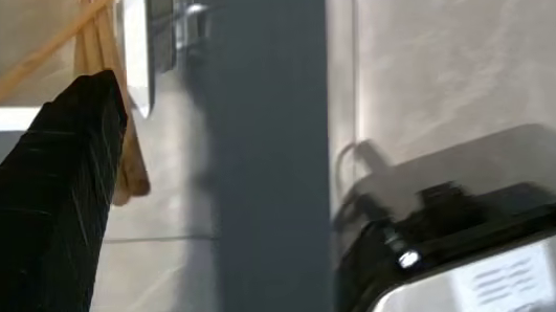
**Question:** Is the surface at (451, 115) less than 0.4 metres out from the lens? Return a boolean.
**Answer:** false

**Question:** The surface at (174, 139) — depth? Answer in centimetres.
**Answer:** 87.1 centimetres

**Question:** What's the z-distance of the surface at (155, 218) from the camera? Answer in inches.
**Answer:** 35.6 inches

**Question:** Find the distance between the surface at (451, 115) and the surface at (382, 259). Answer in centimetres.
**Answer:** 25.4 centimetres

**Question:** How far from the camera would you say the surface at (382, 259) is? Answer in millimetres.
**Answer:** 714 millimetres

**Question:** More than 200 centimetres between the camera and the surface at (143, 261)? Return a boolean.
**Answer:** false

